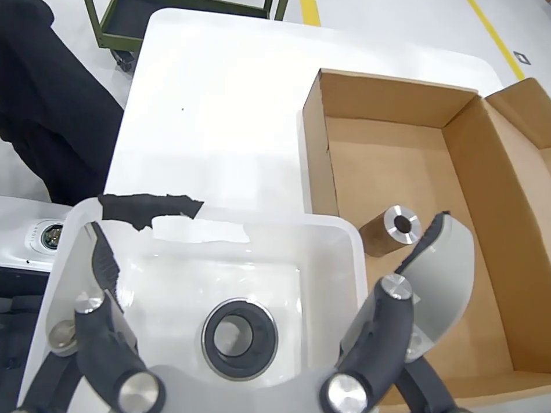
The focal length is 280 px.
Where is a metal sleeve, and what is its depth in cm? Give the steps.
Pixel: (387, 234)
Edge pixels: (383, 212), (397, 249)
Span in the image = √((397 − 383)² + (249 − 212)²) = 40 px
Physical span ≈ 3.7 cm
Distance = focal length × physical span ÷ span in the image = 280 × 3.7 ÷ 40 = 25.9 cm
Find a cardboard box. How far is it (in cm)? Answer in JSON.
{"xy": [493, 296], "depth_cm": 28.6}
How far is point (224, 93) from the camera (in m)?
0.361
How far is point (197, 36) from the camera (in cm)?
40.1
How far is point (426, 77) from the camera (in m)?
0.427
